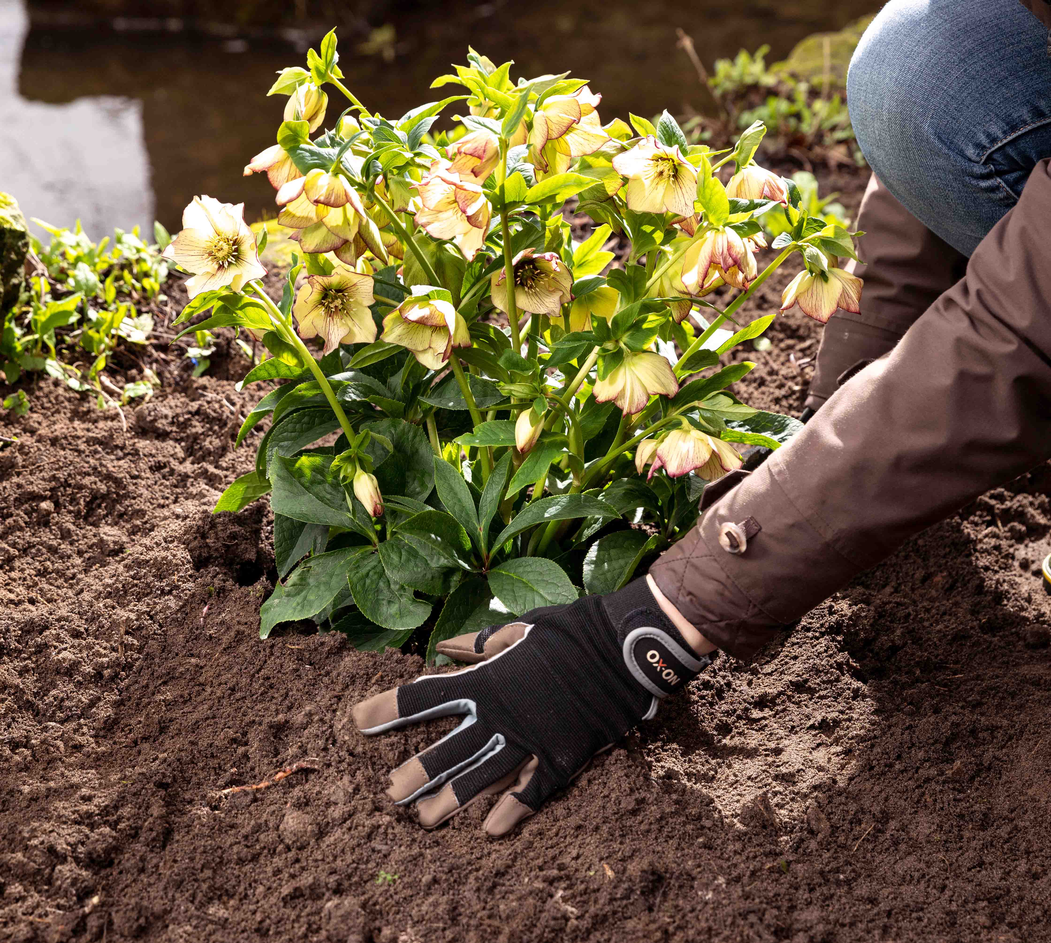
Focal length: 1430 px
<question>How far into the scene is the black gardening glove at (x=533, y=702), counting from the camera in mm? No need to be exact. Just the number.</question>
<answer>888</answer>
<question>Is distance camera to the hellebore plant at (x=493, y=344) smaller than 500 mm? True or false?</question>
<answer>False.</answer>
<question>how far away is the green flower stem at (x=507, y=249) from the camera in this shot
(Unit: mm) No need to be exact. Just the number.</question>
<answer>851</answer>
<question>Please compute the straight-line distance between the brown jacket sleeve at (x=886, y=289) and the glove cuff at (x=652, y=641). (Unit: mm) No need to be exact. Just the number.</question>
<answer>429</answer>
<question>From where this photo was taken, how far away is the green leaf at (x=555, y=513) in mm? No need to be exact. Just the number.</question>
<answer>914</answer>
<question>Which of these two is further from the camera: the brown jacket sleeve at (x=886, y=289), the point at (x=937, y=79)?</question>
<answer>brown jacket sleeve at (x=886, y=289)</answer>
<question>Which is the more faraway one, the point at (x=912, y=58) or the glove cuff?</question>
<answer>point at (x=912, y=58)</answer>
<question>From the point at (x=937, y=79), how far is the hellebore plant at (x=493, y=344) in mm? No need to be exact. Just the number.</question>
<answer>369</answer>
